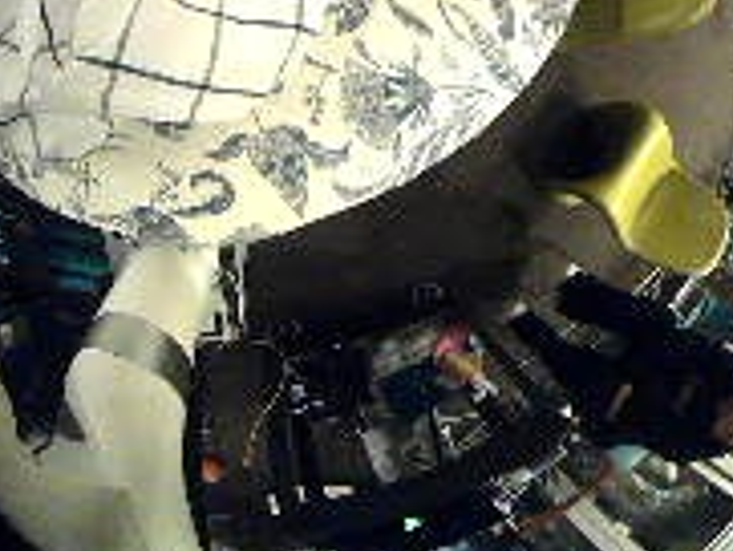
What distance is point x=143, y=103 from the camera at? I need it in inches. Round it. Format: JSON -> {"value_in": 6}
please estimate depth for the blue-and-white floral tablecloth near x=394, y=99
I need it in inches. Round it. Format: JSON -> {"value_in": 9}
